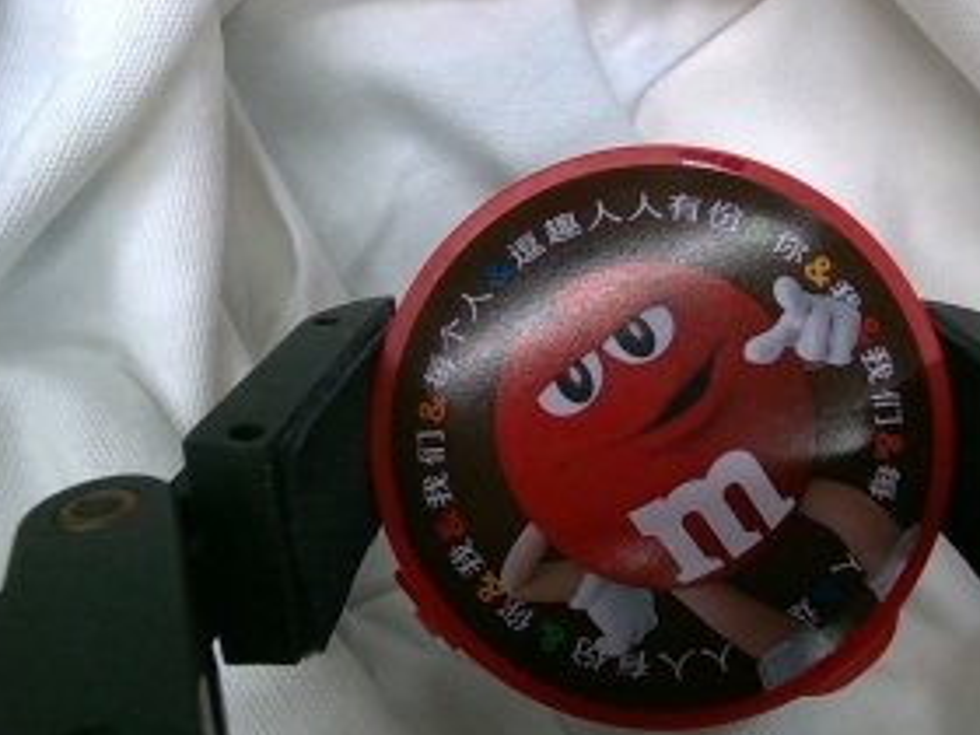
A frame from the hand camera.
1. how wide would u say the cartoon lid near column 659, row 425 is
approx. 6.5 cm
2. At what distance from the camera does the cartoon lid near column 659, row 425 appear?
approx. 8.5 cm
